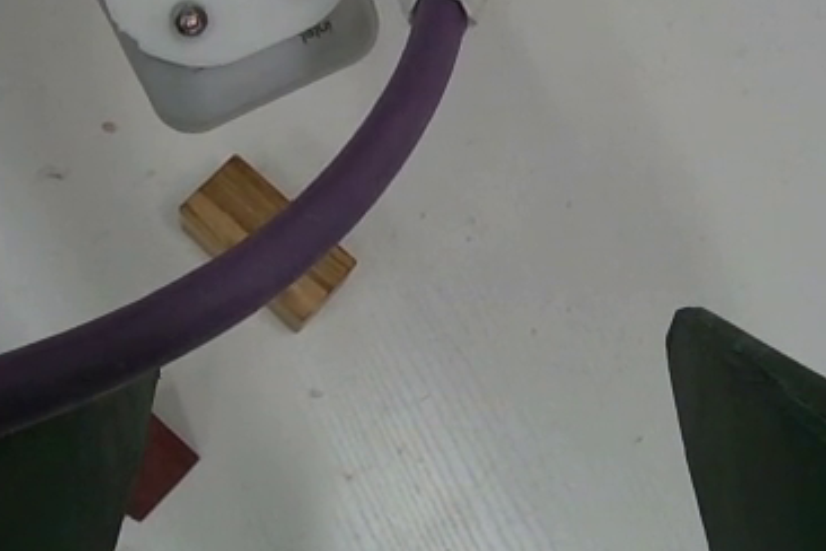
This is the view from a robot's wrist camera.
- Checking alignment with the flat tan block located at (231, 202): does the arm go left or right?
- For the flat tan block located at (231, 202), it's left.
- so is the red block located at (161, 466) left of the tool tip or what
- Yes.
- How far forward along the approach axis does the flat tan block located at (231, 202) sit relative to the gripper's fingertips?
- Approx. 126 mm.
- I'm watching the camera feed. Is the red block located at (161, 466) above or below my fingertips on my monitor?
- In the image, the red block located at (161, 466) is below the fingertips.
